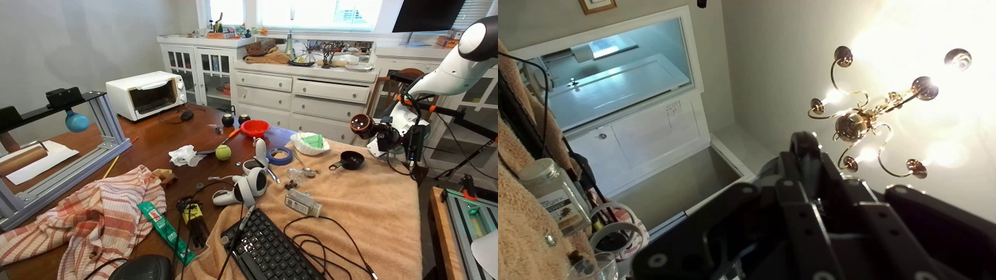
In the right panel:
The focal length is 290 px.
The chandelier located at [851, 126] — depth in meters?
1.14 metres.
The point at [551, 15] — depth in meters?
2.68 metres.
The point at [778, 15] — depth in meters?
2.90 metres.
The point at [554, 19] — depth in meters?
2.71 metres.
The point at [750, 86] — depth in meters?
3.89 metres.
The point at [659, 39] — depth in meters?
4.05 metres.
Where along the depth axis is the point at [751, 52], counting from the camera in meters?
Close to 3.55 metres.
Give the depth of the point at [828, 111] relative to the camera. Answer in meters.
That's 1.43 metres.
